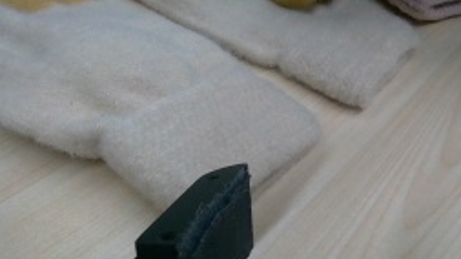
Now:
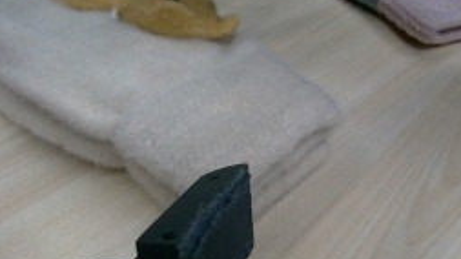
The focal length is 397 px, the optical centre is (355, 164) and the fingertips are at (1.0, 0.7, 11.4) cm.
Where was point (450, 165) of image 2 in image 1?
[448, 145]
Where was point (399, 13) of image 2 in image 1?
out of view
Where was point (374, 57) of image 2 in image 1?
[365, 35]
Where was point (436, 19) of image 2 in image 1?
out of view
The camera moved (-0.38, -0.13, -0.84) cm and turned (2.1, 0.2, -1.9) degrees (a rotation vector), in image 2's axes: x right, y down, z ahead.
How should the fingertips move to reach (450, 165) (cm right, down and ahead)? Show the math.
In image 1: (448, 145)
Lens distortion: small
With the camera's turn undone = (448, 145) rotated by (-2.1, -0.2, 1.9) degrees = (447, 163)
Parallax in x = 447 − 450 = -3 px, too small to triangulate
Depth ≈ 20.8 cm
Right of the camera = (x − centre x) × depth / focal length = (450 − 355) × 20.8 / 397 = 5.0 cm
Down from the camera = (y − centre y) × depth / focal length = (165 − 164) × 20.8 / 397 = 0.1 cm
From the fingertips = (right, down, depth) − fingertips = (5.0, 0.1, 20.8) − (1.0, 0.7, 11.4) = (4.0, -0.6, 9.4) cm
Would the fingertips close on that exact spot? no
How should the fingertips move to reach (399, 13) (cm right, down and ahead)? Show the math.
In image 1: out of view, so can't triangulate
Depth ≈ 26.6 cm
Right of the camera = (x − centre x) × depth / focal length = (399 − 355) × 26.6 / 397 = 2.9 cm
Down from the camera = (y − centre y) × depth / focal length = (13 − 164) × 26.6 / 397 = -10.1 cm
From the fingertips = (right, down, depth) − fingertips = (2.9, -10.1, 26.6) − (1.0, 0.7, 11.4) = (1.9, -10.8, 15.2) cm
Would the fingertips close on that exact spot? no
